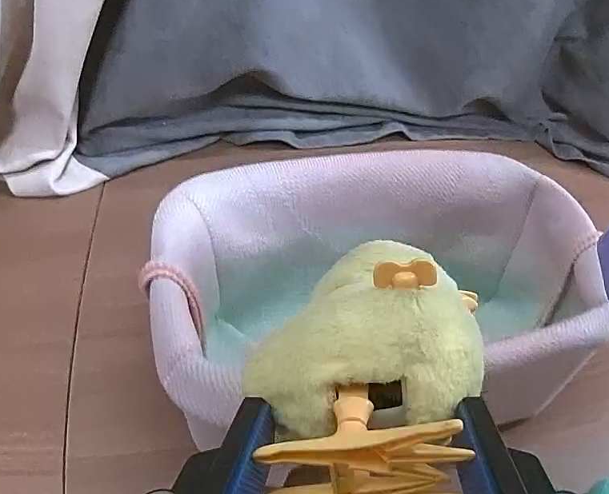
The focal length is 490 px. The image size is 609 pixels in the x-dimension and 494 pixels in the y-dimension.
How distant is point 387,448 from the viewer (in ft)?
0.310

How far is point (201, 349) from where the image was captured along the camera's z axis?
18.7 cm

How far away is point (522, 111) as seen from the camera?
1.858ft

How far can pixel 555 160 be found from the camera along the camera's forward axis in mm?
544

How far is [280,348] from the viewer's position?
0.116 metres

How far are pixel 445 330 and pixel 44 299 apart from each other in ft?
1.115

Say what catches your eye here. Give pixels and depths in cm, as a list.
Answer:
- yellow plush chick (368, 324): 10.9 cm
- pink fabric basket (360, 174): 27.8 cm

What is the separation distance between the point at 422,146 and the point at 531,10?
7.73 inches

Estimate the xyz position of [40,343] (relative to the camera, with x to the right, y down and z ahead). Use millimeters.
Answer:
(-194, 66, 318)

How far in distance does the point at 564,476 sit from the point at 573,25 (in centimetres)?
49.2

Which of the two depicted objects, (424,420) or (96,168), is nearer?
(424,420)

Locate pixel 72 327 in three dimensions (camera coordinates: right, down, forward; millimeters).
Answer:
(-171, 55, 330)

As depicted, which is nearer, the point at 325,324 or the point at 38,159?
the point at 325,324

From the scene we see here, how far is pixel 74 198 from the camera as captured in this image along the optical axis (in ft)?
1.481

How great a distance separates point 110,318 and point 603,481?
34.2 cm

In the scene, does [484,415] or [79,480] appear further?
[79,480]

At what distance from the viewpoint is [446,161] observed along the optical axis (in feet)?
0.940

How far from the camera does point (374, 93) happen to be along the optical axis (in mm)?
519
